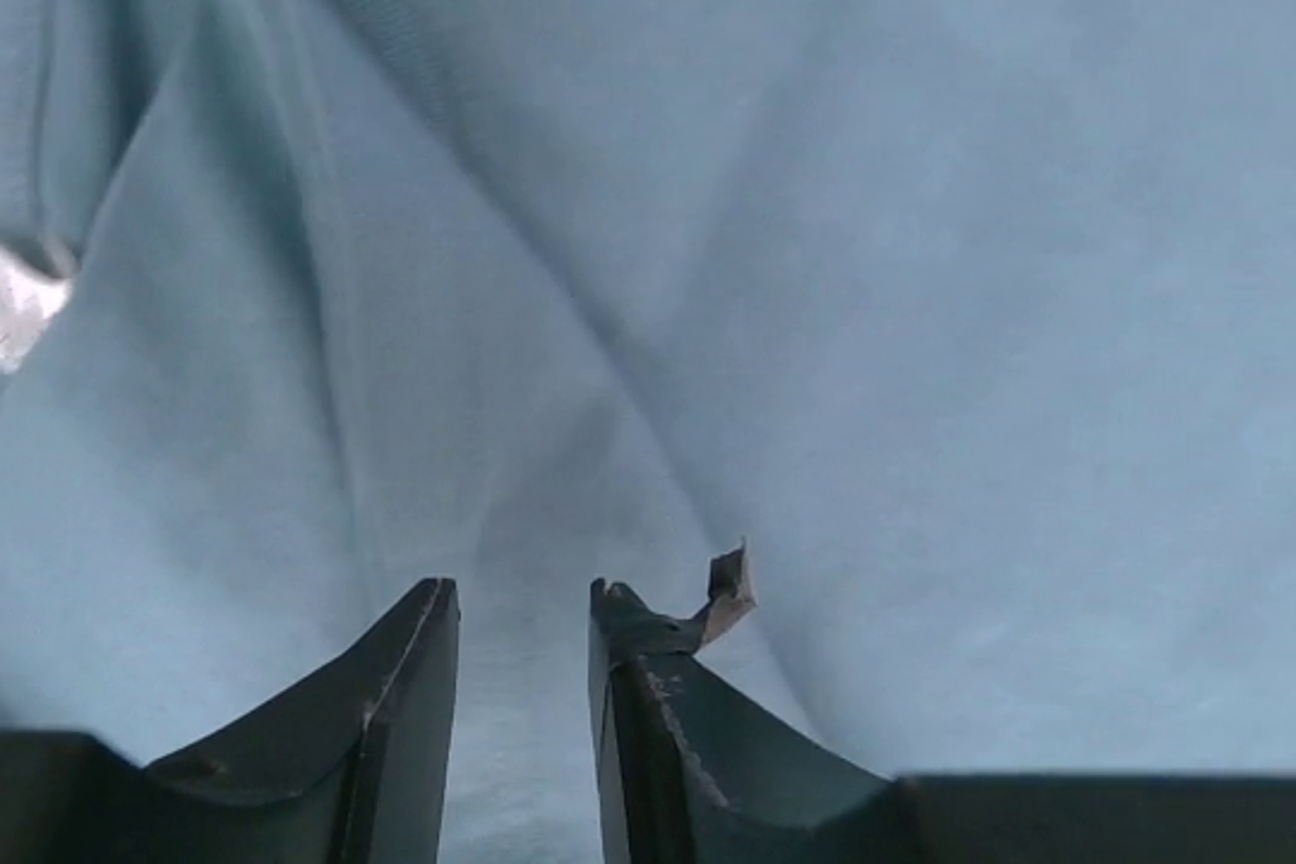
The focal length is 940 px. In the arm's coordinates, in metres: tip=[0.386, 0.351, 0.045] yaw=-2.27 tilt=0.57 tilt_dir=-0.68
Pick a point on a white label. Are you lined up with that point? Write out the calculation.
White label: at (18, 298)
Where the gripper would land: (521, 569)
Error right in the image ≈ -0.070 m
Error up in the image ≈ 0.047 m
Image right, in the arm's axes = (cos(yaw), sin(yaw)) = (cos(-2.27), sin(-2.27)) = (-0.644, -0.765)
Image up, in the arm's axes = (-sin(yaw), cos(yaw)) = (0.765, -0.644)
Move = error right * image right + error up * image up = -0.070 * (-0.644, -0.765) + 0.047 * (0.765, -0.644) = (0.081, 0.023) m
Goal = tip + move = (0.386, 0.351) + (0.081, 0.023) = (0.467, 0.374) m
Distance to move = sqrt(0.081^2 + 0.023^2) = 0.084 m
Lined up (within 0.02 m)? 0.084 >= 0.02, so no
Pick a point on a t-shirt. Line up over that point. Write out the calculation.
T-shirt: at (529, 255)
Where the gripper would land: (521, 569)
Error right in the image ≈ 0.001 m
Error up in the image ≈ 0.052 m
Image right, in the arm's axes = (cos(yaw), sin(yaw)) = (cos(-2.27), sin(-2.27)) = (-0.644, -0.765)
Image up, in the arm's axes = (-sin(yaw), cos(yaw)) = (0.765, -0.644)
Move = error right * image right + error up * image up = 0.001 * (-0.644, -0.765) + 0.052 * (0.765, -0.644) = (0.039, -0.034) m
Goal = tip + move = (0.386, 0.351) + (0.039, -0.034) = (0.425, 0.317) m
Distance to move = sqrt(0.039^2 + (-0.034)^2) = 0.052 m
Lined up before the move (within 0.02 m)? 0.052 >= 0.02, so no
